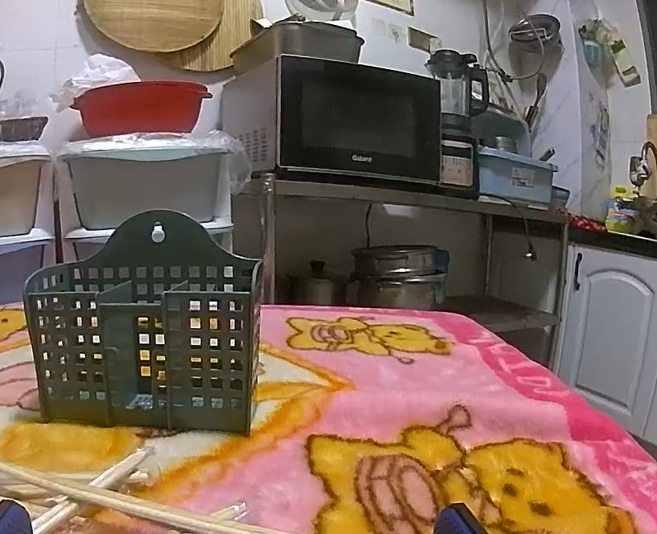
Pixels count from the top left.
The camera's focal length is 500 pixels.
1. Assess if the spot at pixel 369,110 is at a larger distance from the camera than the spot at pixel 552,251.
no
2. Which sits closer to the camera, the spot at pixel 525,292 or the spot at pixel 57,309, in this frame?
I'd say the spot at pixel 57,309.
3. Quick one: depth of the spot at pixel 29,1?
That's 38.9 inches.
4. Give me the depth of the spot at pixel 117,46.
It's 44.5 inches away.
5. How far away from the viewer does the spot at pixel 561,193 sit?
67.1 inches or so.
